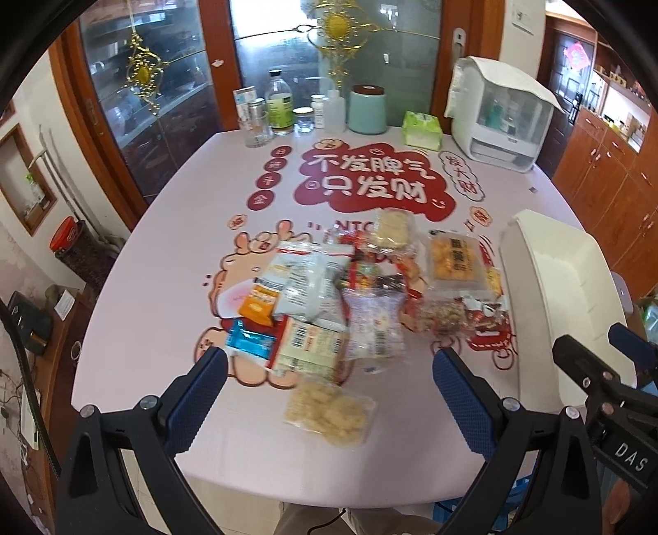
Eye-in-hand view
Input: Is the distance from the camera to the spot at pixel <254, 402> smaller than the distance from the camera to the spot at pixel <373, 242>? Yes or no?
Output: yes
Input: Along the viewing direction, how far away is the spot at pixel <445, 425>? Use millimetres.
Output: The camera is 237 millimetres from the spot at pixel <445, 425>.
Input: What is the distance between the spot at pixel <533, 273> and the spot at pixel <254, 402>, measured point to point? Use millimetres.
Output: Estimated: 393 millimetres.
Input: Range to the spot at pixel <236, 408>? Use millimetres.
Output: I'd estimate 258 millimetres.
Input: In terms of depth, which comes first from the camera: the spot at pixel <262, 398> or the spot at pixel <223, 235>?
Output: The spot at pixel <262, 398>, by the look of it.
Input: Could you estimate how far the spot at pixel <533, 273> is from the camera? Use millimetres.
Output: That's 257 millimetres.
